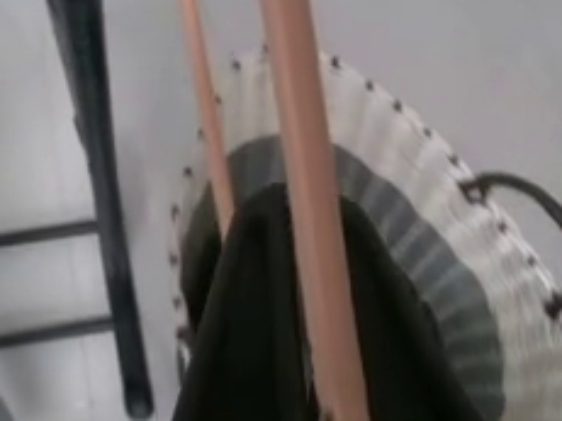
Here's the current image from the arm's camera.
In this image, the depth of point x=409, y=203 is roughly 0.91 m.
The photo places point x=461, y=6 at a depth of 1.41 m.
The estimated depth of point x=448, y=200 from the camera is 0.84 m.
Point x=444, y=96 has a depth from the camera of 1.35 m.
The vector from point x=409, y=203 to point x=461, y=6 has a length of 0.63 m.
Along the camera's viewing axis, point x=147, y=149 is 1.21 m out.
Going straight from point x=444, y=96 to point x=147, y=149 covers 0.51 m.
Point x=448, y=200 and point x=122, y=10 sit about 0.70 m from each other.
